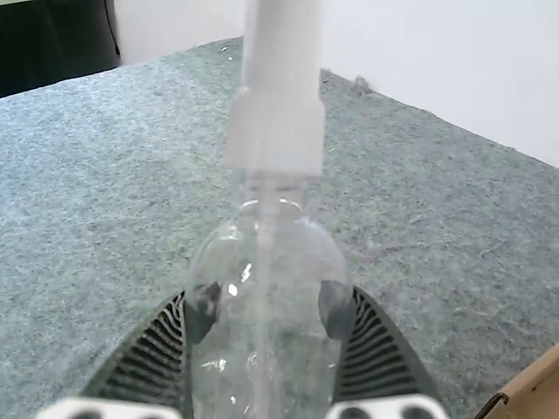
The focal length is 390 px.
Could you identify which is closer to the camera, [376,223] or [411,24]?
[376,223]

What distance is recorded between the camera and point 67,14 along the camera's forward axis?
914 mm

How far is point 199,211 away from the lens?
1.058 ft

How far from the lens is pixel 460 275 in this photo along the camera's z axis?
28.2 cm

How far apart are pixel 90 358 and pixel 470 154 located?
1.199 ft

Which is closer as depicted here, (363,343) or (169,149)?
(363,343)

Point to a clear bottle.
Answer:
(262, 298)

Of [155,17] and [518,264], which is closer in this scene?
[518,264]

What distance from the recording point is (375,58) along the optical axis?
0.479m

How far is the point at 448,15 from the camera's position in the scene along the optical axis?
40.4 cm

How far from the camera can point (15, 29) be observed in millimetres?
895

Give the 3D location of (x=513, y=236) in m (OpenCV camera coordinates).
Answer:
(0.178, 0.020, 0.312)

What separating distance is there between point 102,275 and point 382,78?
1.245 ft

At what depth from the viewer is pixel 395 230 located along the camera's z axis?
1.019 feet

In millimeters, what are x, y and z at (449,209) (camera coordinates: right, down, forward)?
(135, 0, 328)

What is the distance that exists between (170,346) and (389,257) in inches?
8.69

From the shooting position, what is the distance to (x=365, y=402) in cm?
7.7

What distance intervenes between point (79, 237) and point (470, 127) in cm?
39.5
